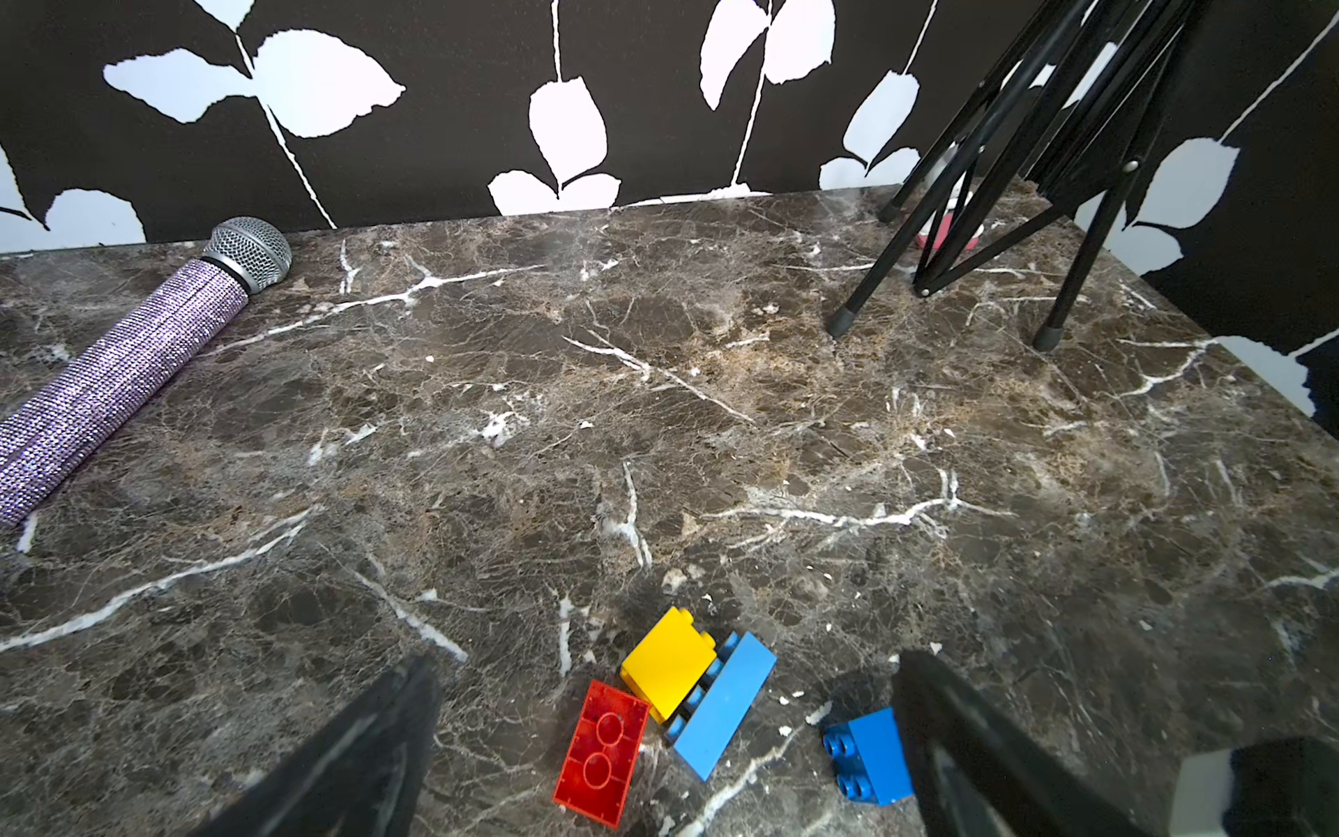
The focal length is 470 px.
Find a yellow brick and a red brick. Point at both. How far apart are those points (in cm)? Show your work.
Yellow brick: at (667, 660), depth ≈ 23.7 cm
Red brick: at (602, 753), depth ≈ 22.6 cm
Offset across the image ≈ 4.8 cm
Depth offset = 23.7 - 22.6 = 1.1 cm
Distance = √(offset across the image² + depth offset²) = √(4.8² + 1.1²) = 4.9 cm
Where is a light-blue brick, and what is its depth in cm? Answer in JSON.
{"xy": [724, 705], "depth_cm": 22.8}
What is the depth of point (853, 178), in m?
0.603
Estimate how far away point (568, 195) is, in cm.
52.1
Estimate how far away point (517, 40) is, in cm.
40.3
